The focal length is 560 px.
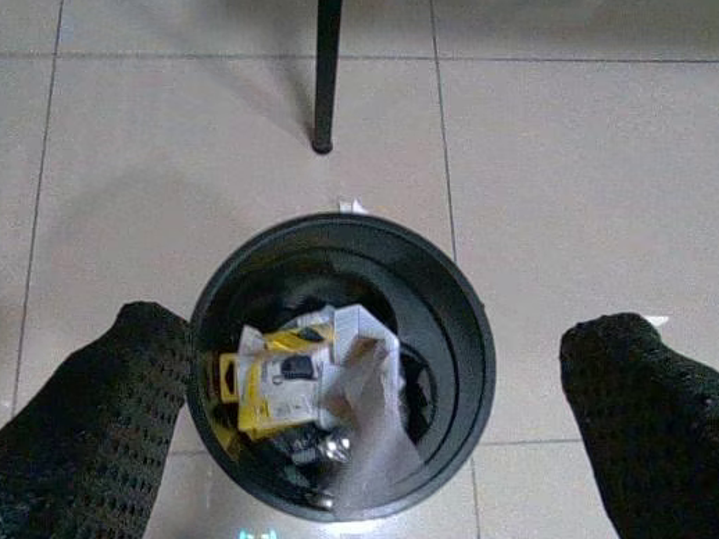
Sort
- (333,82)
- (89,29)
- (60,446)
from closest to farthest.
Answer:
1. (60,446)
2. (333,82)
3. (89,29)

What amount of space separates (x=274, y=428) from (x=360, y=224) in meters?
0.23

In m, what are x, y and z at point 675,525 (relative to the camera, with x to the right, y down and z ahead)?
(0.040, 0.032, 0.071)

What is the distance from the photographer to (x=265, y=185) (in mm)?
769

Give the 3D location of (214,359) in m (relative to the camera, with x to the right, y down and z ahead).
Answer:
(-0.138, 0.085, 0.526)

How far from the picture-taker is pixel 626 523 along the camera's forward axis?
3.22 inches

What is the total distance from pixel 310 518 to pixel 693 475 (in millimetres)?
413

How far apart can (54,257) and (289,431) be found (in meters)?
0.39

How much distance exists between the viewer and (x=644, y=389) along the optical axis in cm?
8.0

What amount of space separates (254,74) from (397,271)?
0.42m

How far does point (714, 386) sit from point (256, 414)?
53.1 centimetres

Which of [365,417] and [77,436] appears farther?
[365,417]

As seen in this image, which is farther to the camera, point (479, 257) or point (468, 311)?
point (479, 257)

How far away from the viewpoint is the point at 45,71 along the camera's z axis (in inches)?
31.10

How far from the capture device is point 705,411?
7.0 cm

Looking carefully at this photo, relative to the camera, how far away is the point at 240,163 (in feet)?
2.54

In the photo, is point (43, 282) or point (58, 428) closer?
point (58, 428)

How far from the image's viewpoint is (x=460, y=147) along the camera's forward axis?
83.0 cm

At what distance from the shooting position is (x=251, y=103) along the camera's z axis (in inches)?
31.54

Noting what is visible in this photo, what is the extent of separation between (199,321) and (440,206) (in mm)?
423

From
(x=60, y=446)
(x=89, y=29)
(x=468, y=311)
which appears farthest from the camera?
(x=89, y=29)

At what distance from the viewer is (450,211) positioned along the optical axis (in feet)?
2.61

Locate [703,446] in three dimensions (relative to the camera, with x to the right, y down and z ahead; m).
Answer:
(0.041, 0.021, 0.068)
